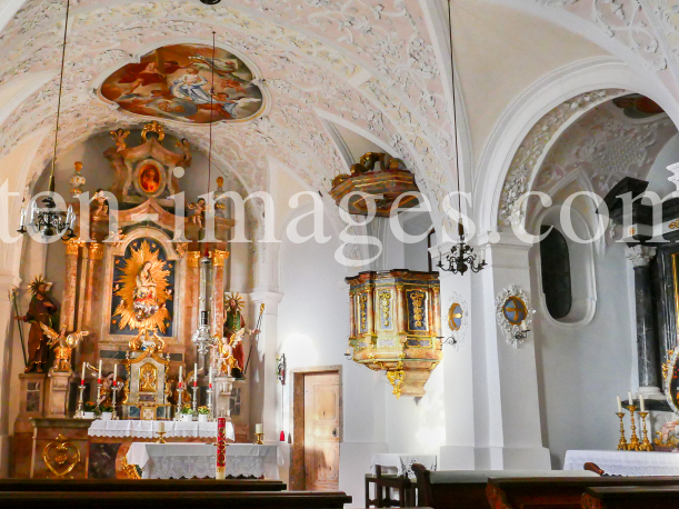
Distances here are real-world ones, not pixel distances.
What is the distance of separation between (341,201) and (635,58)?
571 centimetres

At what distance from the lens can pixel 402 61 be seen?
35.7ft

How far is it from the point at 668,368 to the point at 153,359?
29.6 feet

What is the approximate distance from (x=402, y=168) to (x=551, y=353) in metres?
3.37

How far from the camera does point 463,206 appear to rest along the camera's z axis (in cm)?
1147

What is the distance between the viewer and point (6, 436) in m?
15.0

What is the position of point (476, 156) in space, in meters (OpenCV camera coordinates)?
(1.79, -1.30, 11.34)

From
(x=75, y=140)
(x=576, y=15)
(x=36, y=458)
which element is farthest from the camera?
(x=75, y=140)

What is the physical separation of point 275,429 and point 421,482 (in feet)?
27.1

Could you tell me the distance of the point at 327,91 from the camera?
1258cm

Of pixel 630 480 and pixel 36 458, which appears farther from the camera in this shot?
pixel 36 458

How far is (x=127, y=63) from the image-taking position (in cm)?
1312

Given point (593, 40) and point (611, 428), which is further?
point (611, 428)

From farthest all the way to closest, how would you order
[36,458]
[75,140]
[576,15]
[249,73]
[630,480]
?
[75,140] → [249,73] → [36,458] → [576,15] → [630,480]

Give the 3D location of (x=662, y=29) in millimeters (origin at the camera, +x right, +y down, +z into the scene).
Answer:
(3010, -2110, 8151)

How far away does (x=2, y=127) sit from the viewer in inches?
485

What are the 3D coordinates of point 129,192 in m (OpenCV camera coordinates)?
(-4.24, -1.24, 16.81)

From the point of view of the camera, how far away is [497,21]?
9875 millimetres

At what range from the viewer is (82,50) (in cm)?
1194

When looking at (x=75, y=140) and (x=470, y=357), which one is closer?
(x=470, y=357)

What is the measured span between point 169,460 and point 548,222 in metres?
6.57

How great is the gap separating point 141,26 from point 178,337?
6.93 metres

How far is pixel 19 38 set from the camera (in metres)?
9.95
